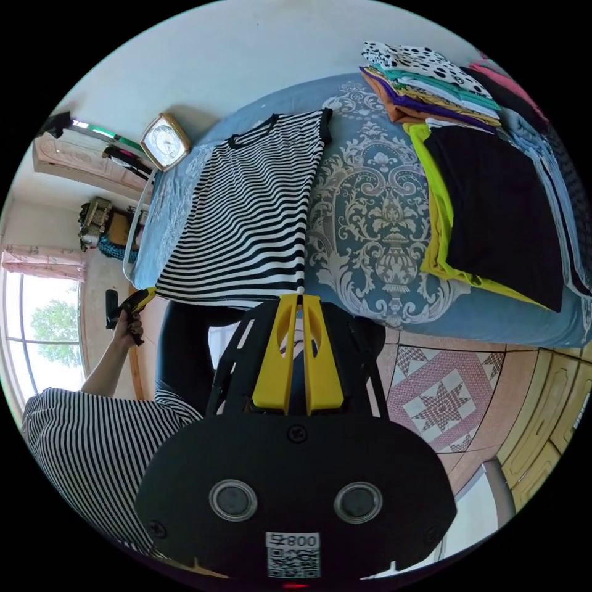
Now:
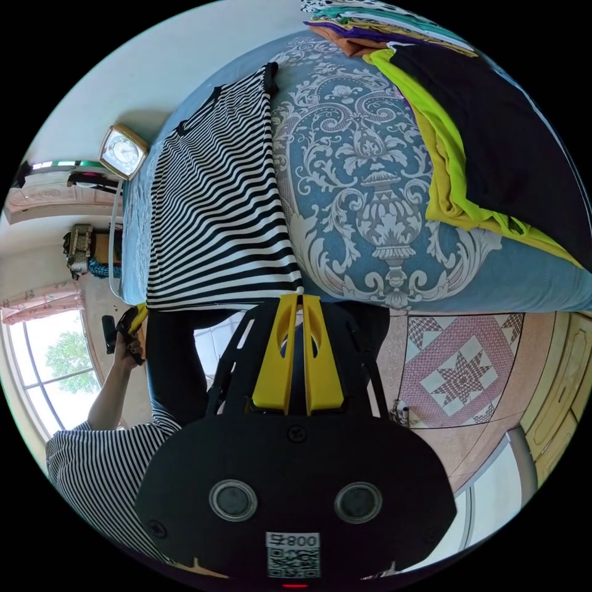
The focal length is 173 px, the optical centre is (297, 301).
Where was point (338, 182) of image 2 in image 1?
[367, 236]
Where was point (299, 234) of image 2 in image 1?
[335, 266]
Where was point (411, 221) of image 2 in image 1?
[410, 270]
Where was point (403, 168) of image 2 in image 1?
[412, 233]
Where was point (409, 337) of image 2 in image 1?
[397, 364]
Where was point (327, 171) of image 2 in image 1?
[360, 225]
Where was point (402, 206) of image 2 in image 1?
[406, 259]
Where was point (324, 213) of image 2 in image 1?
[354, 255]
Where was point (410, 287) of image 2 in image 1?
[403, 312]
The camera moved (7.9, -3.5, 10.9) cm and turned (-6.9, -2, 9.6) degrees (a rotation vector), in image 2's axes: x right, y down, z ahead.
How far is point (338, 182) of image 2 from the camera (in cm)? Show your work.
Same point in image 1: (367, 236)
Lens distortion: too large to triangulate
Depth by eye: about 23.1 cm
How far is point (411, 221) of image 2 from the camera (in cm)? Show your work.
Same point in image 1: (410, 270)
Lens distortion: too large to triangulate
Depth by eye: about 19.1 cm
